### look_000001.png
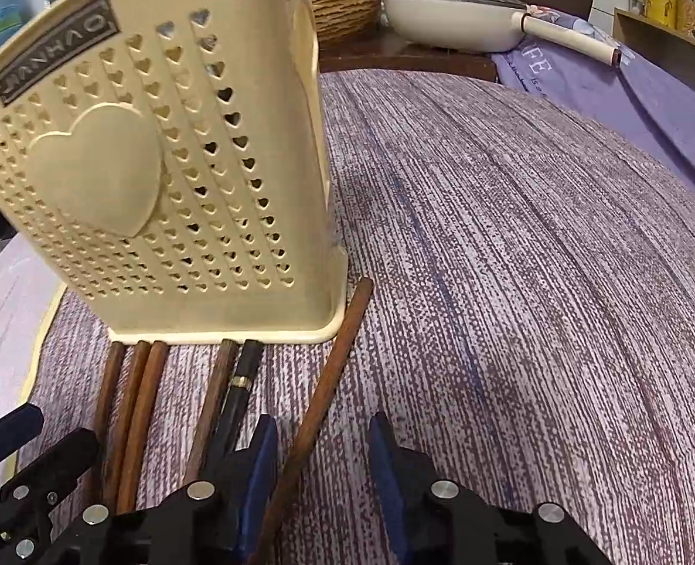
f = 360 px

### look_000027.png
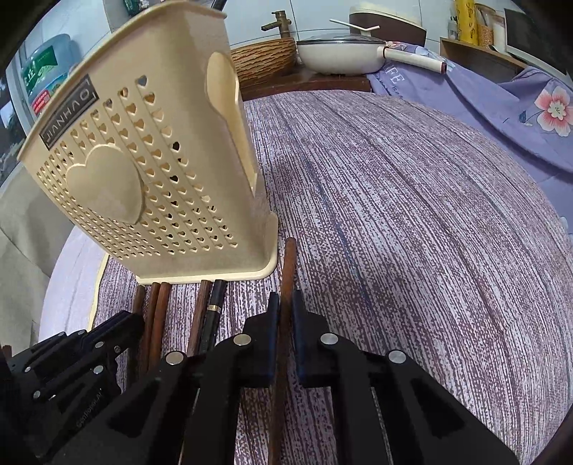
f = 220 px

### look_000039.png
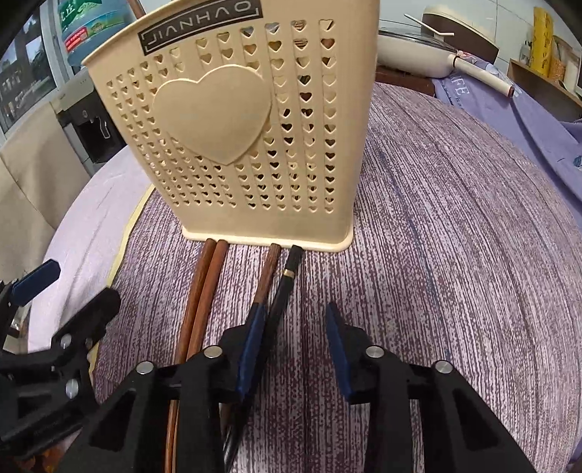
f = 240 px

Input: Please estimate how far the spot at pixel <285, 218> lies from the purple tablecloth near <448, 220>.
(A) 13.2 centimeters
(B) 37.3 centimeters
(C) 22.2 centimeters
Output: (A) 13.2 centimeters
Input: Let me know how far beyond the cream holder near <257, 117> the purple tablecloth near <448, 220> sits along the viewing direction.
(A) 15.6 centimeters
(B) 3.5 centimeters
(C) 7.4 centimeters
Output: (C) 7.4 centimeters
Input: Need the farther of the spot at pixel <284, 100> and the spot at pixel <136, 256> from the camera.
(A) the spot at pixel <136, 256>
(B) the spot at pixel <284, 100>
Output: (A) the spot at pixel <136, 256>
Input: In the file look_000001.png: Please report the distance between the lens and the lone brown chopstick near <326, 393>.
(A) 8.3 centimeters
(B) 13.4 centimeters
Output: (B) 13.4 centimeters
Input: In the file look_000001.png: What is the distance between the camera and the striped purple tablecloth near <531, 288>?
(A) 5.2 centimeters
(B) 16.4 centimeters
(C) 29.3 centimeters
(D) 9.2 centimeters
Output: (B) 16.4 centimeters
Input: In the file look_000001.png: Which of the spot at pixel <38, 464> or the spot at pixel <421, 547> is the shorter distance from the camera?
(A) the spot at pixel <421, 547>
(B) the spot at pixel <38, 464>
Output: (A) the spot at pixel <421, 547>
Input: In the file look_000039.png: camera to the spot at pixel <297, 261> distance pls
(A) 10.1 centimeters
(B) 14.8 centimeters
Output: (B) 14.8 centimeters
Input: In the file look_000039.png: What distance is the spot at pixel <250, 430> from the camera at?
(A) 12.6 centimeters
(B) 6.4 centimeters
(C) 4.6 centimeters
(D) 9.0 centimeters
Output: (D) 9.0 centimeters
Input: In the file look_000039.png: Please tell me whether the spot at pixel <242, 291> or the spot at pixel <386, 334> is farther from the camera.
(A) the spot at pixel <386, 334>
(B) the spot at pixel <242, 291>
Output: (B) the spot at pixel <242, 291>
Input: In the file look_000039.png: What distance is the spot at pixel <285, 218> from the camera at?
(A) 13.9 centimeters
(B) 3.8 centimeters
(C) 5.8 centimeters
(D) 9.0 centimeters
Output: (A) 13.9 centimeters
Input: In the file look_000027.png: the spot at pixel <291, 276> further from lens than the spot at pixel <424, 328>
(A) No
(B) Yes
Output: (B) Yes
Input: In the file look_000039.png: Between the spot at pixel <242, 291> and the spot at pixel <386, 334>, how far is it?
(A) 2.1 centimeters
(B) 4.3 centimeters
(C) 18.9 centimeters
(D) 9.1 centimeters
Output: (D) 9.1 centimeters
